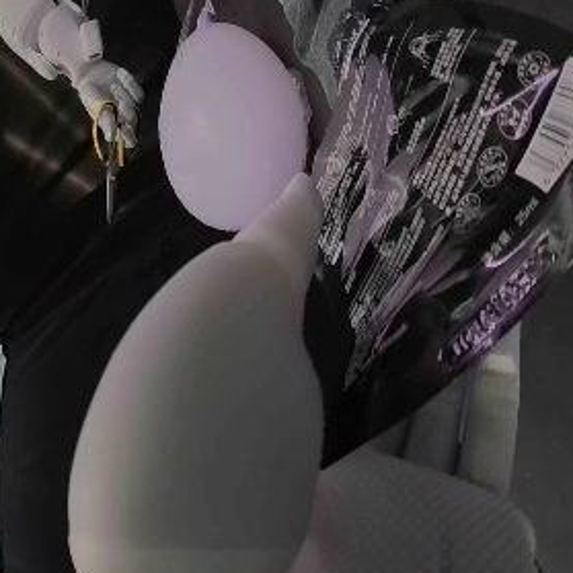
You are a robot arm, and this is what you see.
Question: Depth of the point at (138, 52) from the viewer (inches)?
Answer: around 37.0 inches

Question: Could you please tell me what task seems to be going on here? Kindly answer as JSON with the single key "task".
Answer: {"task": "holding a packet, probably to cut it open with scissors"}

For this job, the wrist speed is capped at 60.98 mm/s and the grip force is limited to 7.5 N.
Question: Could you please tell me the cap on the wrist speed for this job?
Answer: 60.98 mm/s

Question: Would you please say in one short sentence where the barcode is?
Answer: The barcode is on the shiny dark packet.

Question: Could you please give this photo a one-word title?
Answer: Unsealing

Question: Am I right that the point at (44, 323) is closer to the camera than the point seen at (231, 122), or not? True or false?
Answer: false

Question: Using depth, how far is the point at (126, 226) from the point seen at (231, 122) (inches)?
Answer: around 51.8 inches

Question: Where along the depth axis is the point at (132, 42), counting from the camera (inches)?
Answer: around 35.5 inches

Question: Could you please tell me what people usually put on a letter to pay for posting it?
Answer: A postage stamp

